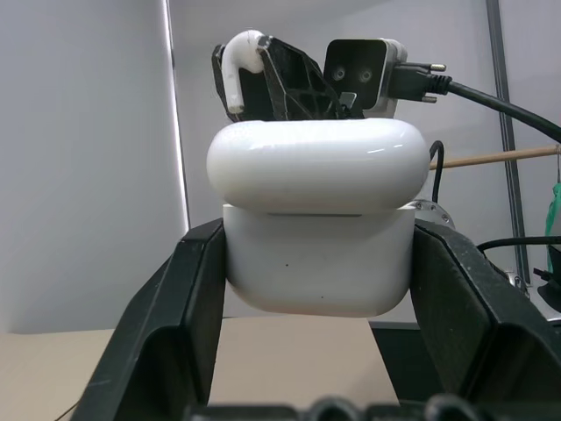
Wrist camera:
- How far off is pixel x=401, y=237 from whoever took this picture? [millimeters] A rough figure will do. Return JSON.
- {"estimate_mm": 83}
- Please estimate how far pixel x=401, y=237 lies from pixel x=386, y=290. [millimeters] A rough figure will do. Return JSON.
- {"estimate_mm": 14}
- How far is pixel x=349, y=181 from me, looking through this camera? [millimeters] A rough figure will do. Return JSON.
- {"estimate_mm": 71}
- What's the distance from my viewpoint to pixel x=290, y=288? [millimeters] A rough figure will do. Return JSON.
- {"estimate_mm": 89}
